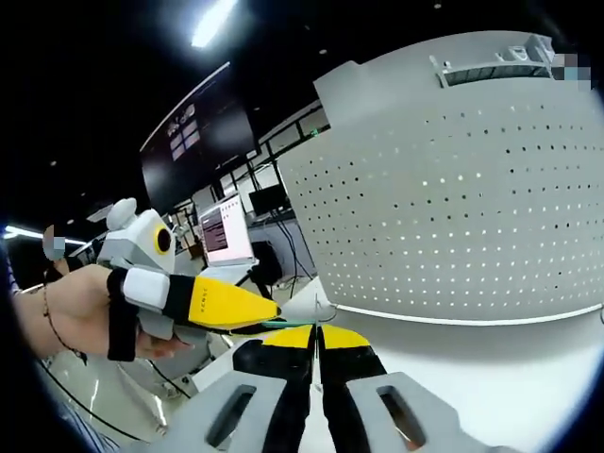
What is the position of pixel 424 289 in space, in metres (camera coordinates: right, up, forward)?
(0.187, -0.098, 0.293)

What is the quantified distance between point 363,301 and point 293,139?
424.2 centimetres

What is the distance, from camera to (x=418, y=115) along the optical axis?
0.649 feet

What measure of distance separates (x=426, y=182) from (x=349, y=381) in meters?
0.255

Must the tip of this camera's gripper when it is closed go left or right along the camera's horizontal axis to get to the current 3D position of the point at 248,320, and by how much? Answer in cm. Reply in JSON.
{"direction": "left", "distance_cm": 4.9}

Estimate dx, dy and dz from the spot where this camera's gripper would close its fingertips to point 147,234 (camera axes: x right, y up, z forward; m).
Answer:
(-0.160, 0.053, 0.004)

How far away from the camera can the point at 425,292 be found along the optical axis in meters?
0.294

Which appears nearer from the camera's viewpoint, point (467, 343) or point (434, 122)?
point (434, 122)

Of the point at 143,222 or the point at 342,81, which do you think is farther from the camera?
the point at 342,81

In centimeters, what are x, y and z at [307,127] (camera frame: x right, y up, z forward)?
(-14.3, 213.5, 370.8)

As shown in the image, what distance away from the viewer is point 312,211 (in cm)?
38.9

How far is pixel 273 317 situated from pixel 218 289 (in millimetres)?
37

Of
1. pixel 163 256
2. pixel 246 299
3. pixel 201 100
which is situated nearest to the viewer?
pixel 246 299

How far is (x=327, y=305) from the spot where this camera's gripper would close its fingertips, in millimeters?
390

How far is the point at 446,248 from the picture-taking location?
244 millimetres

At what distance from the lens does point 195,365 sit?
83.0cm

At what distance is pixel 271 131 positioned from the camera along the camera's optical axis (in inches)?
165.98

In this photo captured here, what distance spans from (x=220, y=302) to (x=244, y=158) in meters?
0.484

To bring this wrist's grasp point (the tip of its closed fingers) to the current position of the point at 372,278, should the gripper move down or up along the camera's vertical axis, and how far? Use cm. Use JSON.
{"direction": "down", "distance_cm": 3.4}

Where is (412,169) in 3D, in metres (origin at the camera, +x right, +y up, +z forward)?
(0.133, 0.084, 0.236)

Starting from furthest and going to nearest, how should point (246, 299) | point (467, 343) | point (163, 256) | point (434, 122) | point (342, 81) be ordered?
point (342, 81) > point (467, 343) > point (434, 122) > point (163, 256) > point (246, 299)

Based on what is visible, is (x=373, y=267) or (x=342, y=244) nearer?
(x=373, y=267)

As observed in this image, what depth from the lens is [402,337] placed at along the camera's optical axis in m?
0.302

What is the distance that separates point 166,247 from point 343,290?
359 millimetres

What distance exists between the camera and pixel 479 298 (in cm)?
22.5

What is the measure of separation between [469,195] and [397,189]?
10.5 cm

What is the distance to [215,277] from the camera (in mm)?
645
